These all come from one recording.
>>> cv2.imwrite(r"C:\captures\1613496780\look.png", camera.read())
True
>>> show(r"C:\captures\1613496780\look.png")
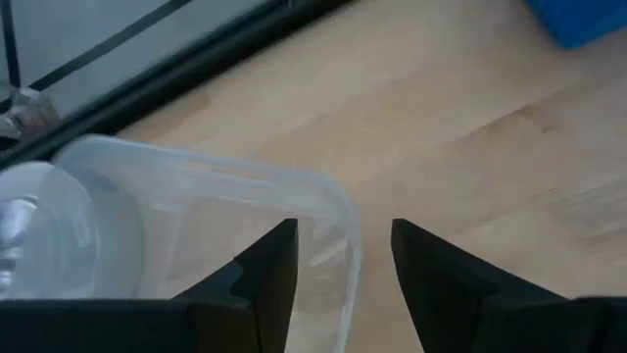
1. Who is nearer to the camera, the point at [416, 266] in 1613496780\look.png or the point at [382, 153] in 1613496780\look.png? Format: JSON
{"result": "point at [416, 266] in 1613496780\\look.png"}
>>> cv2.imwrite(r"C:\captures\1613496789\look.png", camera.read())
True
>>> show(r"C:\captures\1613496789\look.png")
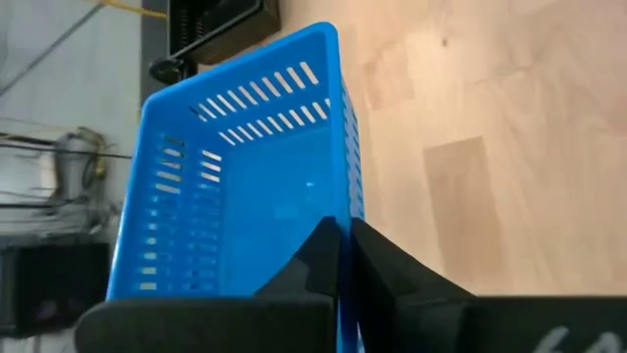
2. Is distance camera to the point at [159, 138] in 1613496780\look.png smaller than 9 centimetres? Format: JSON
{"result": false}
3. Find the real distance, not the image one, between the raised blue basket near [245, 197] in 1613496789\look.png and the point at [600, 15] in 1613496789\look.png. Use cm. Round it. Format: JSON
{"result_cm": 28}
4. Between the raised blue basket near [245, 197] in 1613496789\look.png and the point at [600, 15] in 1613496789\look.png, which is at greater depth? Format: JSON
{"result": "point at [600, 15] in 1613496789\\look.png"}
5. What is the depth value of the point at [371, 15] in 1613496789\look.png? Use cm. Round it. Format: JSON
{"result_cm": 32}
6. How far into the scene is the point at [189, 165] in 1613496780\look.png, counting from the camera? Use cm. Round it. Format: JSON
{"result_cm": 21}
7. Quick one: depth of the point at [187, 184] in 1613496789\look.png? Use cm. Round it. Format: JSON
{"result_cm": 18}
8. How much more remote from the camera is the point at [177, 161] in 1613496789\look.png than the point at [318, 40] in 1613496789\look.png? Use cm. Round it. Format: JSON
{"result_cm": 4}
